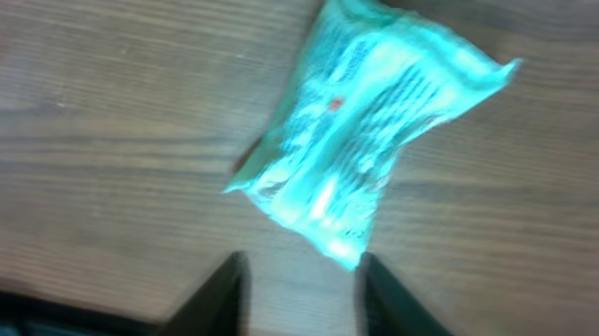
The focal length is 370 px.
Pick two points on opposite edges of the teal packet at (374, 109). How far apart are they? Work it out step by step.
Physical span ≈ 10.6 cm
Edges: (303, 234), (426, 19)
Span in the image = √((426 - 303)² + (234 - 19)²) = 248 px
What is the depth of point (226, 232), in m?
0.237
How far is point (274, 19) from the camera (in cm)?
16.1
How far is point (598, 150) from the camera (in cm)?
16.9
